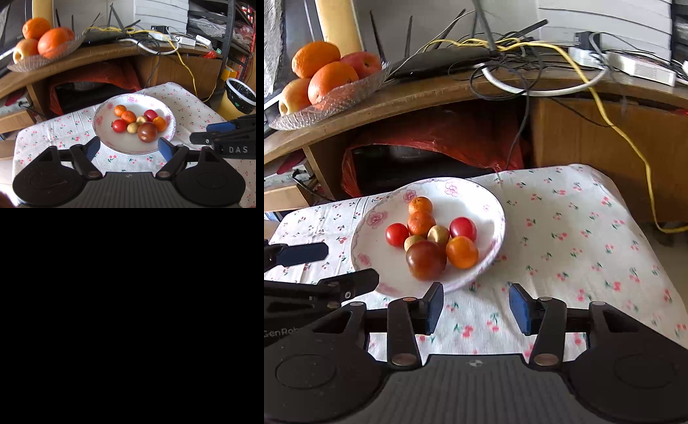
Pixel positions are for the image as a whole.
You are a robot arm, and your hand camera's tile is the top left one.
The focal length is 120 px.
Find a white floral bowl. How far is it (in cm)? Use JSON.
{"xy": [104, 128], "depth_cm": 25.4}
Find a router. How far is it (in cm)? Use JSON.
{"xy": [112, 33], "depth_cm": 38.3}
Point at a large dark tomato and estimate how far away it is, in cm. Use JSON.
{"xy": [147, 132], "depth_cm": 21.8}
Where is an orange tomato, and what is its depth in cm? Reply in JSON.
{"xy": [159, 123], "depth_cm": 24.1}
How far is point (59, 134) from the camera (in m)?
0.241
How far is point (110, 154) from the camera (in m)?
0.220
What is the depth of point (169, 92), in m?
0.378
